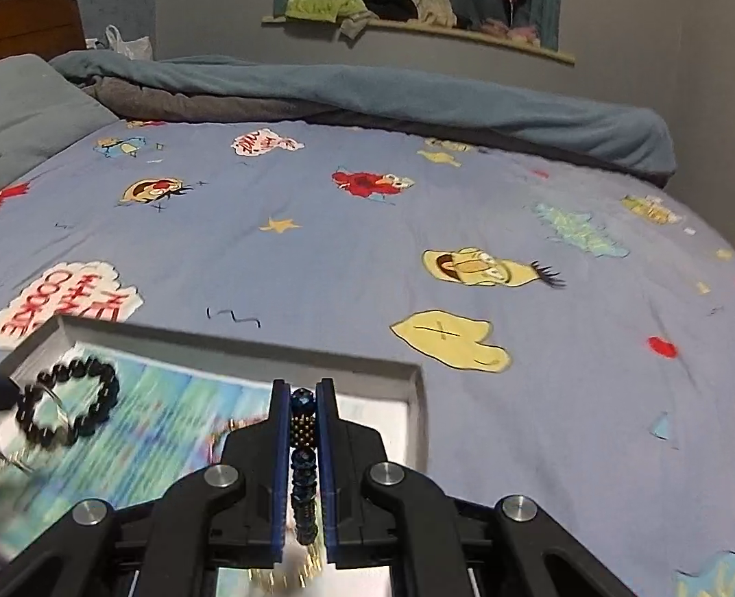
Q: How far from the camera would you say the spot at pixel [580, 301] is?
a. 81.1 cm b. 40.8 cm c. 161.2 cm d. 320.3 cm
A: b.
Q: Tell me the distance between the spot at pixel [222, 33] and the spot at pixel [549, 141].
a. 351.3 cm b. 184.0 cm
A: b.
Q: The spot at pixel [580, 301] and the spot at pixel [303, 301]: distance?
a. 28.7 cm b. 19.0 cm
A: a.
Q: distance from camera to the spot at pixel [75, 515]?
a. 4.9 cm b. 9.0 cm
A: a.
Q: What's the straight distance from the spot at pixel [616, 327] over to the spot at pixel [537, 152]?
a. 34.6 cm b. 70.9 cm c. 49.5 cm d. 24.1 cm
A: b.
